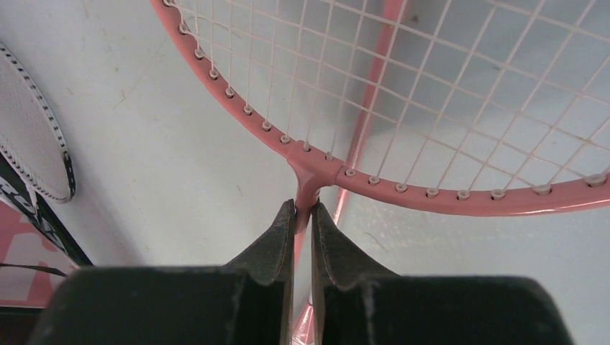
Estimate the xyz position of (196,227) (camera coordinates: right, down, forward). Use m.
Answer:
(-0.105, 0.052, 0.292)

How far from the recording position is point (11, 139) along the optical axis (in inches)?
17.21

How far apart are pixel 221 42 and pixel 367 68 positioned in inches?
3.42

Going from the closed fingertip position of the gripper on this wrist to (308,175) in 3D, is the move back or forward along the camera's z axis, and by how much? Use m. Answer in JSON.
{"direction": "back", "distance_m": 0.031}

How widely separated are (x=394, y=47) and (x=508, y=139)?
2.32 inches

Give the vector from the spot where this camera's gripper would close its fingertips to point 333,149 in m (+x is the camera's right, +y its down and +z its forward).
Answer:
(0.016, -0.029, 0.019)

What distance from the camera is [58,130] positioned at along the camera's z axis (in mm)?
343

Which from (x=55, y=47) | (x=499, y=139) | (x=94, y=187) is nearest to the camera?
(x=499, y=139)

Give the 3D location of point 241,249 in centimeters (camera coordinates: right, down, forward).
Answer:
(-5.8, 6.7, 27.0)

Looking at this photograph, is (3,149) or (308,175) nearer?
(308,175)

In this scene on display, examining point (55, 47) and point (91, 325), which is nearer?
point (91, 325)

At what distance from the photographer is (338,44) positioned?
140 mm

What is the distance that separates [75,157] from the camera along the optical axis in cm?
36.1

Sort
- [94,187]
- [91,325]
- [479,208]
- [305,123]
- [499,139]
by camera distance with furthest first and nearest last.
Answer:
[94,187] → [305,123] → [499,139] → [479,208] → [91,325]

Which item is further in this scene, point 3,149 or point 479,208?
point 3,149

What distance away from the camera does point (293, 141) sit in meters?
0.119

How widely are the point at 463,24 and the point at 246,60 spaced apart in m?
0.109

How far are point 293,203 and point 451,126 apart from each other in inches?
2.95

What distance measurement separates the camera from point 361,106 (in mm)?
148

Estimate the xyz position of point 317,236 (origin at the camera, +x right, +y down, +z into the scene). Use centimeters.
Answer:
(0.3, 2.1, 10.1)

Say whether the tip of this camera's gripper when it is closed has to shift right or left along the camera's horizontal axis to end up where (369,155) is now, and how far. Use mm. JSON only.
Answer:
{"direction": "right", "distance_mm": 33}

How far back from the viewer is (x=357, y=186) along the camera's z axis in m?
0.115

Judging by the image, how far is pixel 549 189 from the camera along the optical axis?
96 millimetres

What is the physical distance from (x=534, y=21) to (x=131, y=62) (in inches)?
9.35

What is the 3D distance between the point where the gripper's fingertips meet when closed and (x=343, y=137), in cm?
4.3

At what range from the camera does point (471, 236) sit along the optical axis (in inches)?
5.99

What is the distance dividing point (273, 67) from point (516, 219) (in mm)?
137
